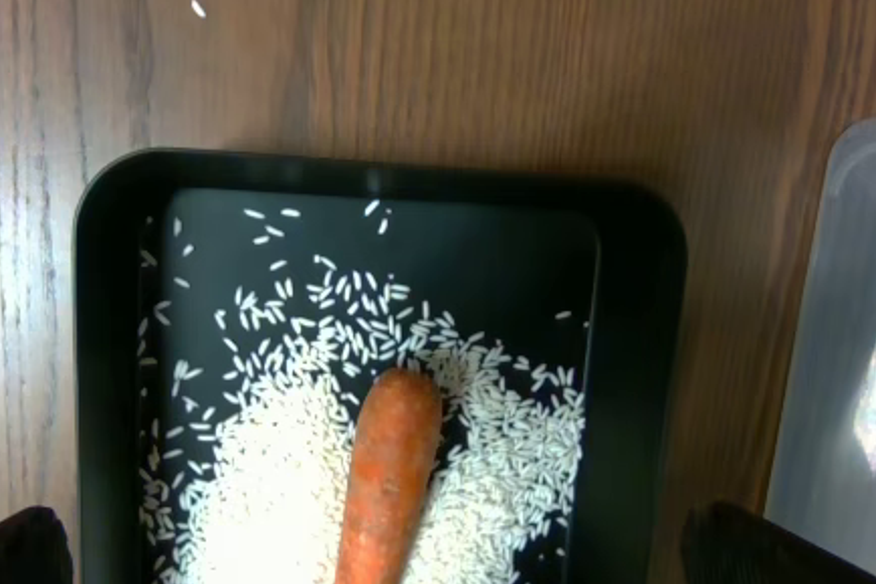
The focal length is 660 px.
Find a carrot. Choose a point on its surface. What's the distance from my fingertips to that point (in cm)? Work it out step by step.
Where the fingertips would meet: at (366, 540), depth: about 9.5 cm
Carrot: at (396, 437), depth: about 21.8 cm
Ahead = object depth - fingertip depth = 21.8 - 9.5 = 12.3 cm
Right of the fingertips: about 0.9 cm
Down from the fingertips: about 0.9 cm
Straight-line distance = sqrt(ahead^2 + right^2 + down^2) = sqrt(12.3^2 + 0.9^2 + 0.9^2) = 12.4 cm
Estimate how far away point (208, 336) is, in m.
0.230
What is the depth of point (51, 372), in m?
0.227
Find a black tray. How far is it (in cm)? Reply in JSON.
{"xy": [594, 253], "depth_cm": 24.5}
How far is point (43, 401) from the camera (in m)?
0.228
